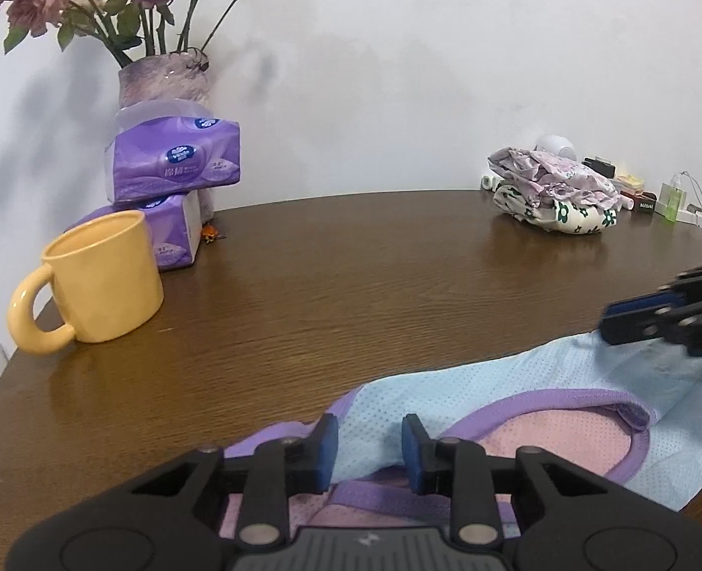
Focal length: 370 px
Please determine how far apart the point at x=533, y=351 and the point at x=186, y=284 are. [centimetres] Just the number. 28.6
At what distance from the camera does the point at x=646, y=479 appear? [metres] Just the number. 0.119
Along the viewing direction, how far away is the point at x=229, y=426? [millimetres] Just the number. 173
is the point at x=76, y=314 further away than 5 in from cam yep
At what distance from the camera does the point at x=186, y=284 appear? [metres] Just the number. 0.314
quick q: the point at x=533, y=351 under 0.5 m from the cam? yep
